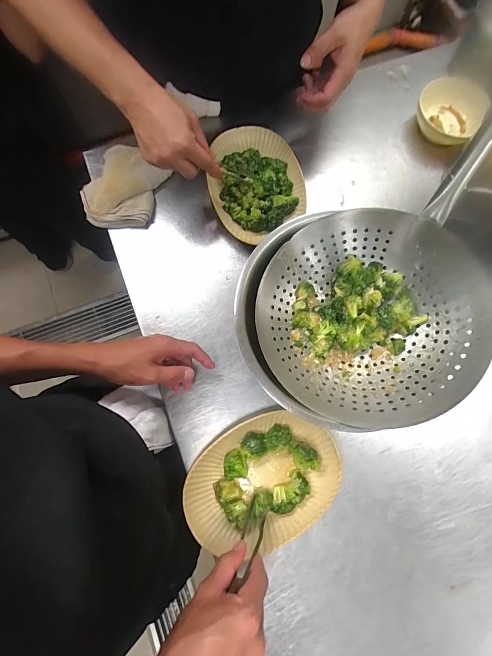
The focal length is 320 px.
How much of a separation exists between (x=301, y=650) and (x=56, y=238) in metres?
1.29

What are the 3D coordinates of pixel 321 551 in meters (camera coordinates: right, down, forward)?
(0.111, 0.325, 0.462)

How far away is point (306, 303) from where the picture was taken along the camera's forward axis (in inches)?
19.06

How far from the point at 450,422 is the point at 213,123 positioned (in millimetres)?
678

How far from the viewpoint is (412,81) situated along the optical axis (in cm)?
64.8

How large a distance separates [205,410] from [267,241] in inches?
10.79

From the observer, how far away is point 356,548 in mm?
464

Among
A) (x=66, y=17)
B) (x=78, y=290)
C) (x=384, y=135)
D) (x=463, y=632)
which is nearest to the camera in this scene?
(x=66, y=17)

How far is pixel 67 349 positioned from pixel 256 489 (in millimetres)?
324

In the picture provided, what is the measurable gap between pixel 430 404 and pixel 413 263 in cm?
19.9

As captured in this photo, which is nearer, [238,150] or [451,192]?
[451,192]

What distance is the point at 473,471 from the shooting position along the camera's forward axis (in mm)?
491

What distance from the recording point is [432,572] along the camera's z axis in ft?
1.50

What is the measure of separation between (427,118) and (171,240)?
1.770 ft

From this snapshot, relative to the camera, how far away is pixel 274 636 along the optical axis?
0.43 meters

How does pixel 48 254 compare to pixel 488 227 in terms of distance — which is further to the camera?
pixel 48 254

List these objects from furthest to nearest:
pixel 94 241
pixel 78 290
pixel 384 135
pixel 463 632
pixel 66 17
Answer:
1. pixel 78 290
2. pixel 94 241
3. pixel 384 135
4. pixel 463 632
5. pixel 66 17

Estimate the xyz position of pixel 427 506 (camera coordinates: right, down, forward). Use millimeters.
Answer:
(274, 269, 479)

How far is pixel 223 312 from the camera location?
1.746ft

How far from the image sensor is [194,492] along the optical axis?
45.3 cm

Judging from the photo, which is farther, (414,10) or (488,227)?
(414,10)

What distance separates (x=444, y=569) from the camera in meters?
0.46

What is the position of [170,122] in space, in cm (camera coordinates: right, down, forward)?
(-9.4, -25.3, 39.1)
